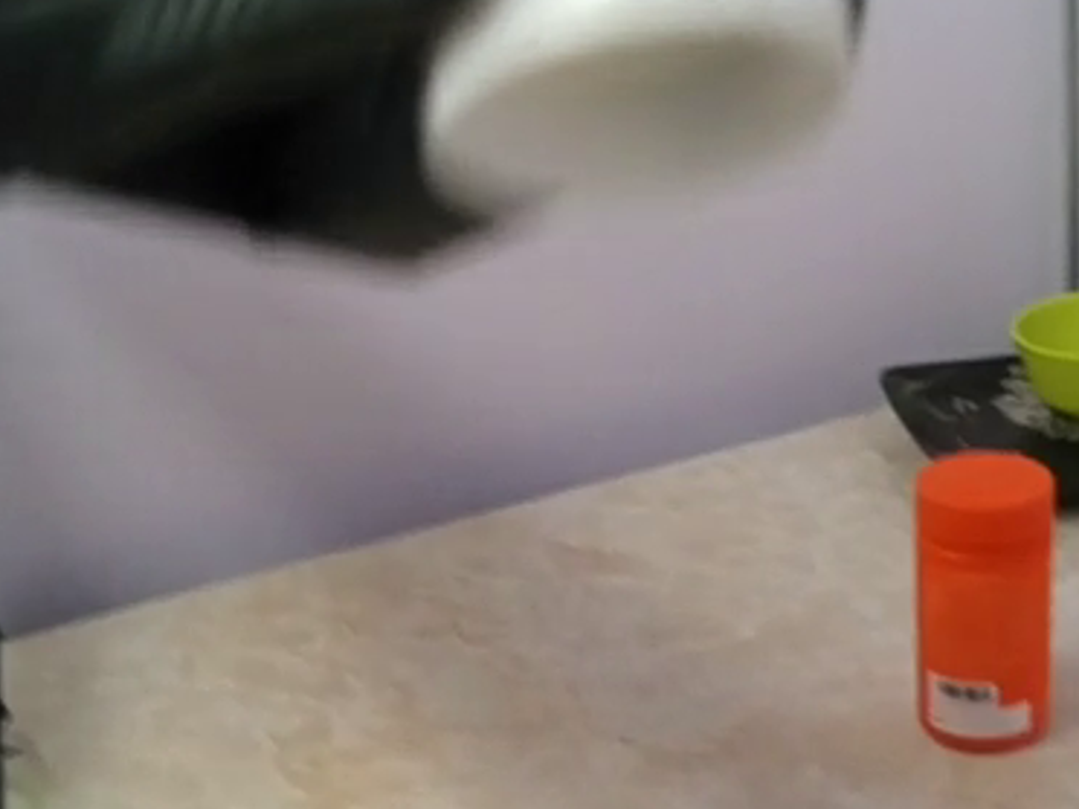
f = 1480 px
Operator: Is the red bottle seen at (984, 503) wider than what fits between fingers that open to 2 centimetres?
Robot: yes
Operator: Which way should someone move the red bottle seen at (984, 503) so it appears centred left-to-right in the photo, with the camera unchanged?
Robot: left
